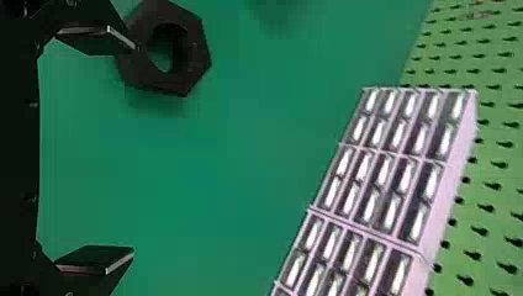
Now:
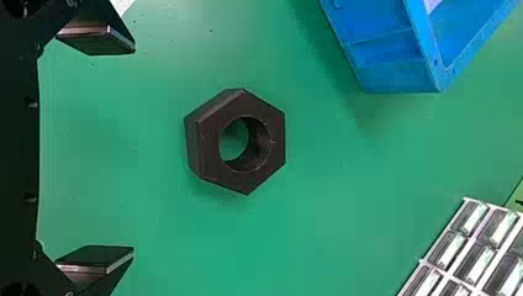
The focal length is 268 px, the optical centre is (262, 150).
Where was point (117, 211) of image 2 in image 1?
[64, 135]
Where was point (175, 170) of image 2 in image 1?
[110, 89]
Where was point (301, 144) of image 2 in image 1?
[222, 53]
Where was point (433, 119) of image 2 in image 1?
[330, 20]
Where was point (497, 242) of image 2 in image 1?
[388, 113]
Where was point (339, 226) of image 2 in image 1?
[270, 123]
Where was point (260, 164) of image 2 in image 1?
[188, 67]
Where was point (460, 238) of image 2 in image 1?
[364, 118]
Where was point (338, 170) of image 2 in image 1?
[259, 74]
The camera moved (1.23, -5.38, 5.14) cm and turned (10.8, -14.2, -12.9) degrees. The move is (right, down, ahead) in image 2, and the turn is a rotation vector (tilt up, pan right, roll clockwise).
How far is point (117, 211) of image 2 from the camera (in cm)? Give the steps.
Match in image 1: (64, 135)
Lens distortion: small
Corrected for the turn = (64, 135) rotated by (-10.8, 14.2, 12.9) degrees = (154, 153)
Shift in y = 153 - 211 = -58 px
Pixels from centre = 153 - 150 = 3 px
Depth = (focal length * move down - pixels from centre * move ahead) / shift = (268 * (-5.38) - 3 * 5.14) / (-58) = (-1441.84 - 15.42) / (-58) = -1457.26 / (-58) = 25.1 cm
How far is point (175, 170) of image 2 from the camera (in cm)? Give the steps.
Match in image 1: (110, 89)
Lens distortion: small
Corrected for the turn = (110, 89) rotated by (-10.8, 14.2, 12.9) degrees = (201, 122)
Shift in y = 122 - 170 = -48 px
Pixels from centre = 122 - 150 = -28 px
Depth = (focal length * move down - pixels from centre * move ahead) / shift = (268 * (-5.38) - (-28) * 5.14) / (-48) = (-1441.84 - (-143.92)) / (-48) = -1297.92 / (-48) = 27.0 cm
